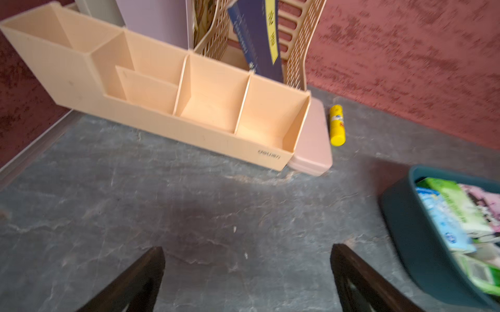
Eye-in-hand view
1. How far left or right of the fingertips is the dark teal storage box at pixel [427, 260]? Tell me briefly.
Best guess: 20.6 centimeters to the right.
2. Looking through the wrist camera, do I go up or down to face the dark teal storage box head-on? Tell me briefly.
It's down.
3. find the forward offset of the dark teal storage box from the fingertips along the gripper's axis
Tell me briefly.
Something like 6.5 centimeters.
